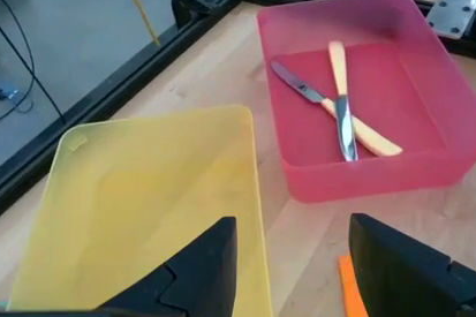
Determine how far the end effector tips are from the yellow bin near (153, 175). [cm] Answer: 31.6 centimetres
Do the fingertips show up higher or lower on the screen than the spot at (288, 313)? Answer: higher
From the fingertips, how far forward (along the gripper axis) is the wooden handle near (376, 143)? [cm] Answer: 27.0 centimetres
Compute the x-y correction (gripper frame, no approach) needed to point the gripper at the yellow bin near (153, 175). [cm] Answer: 12.1 centimetres to the left, 9.5 centimetres down
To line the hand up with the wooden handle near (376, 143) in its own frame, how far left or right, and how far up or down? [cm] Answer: 11.3 centimetres to the right, 5.6 centimetres down
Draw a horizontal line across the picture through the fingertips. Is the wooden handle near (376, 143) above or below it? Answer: above
